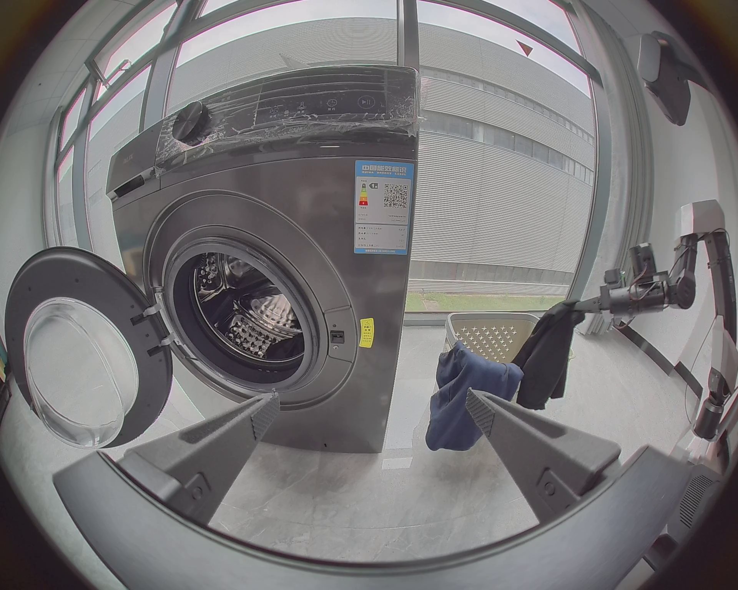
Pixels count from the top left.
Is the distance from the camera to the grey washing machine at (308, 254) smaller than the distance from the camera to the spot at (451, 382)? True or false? True
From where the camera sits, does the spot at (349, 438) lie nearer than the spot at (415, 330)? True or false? True
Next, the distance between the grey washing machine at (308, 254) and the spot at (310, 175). 9.7 cm
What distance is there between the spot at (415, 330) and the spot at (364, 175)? 99.9 cm
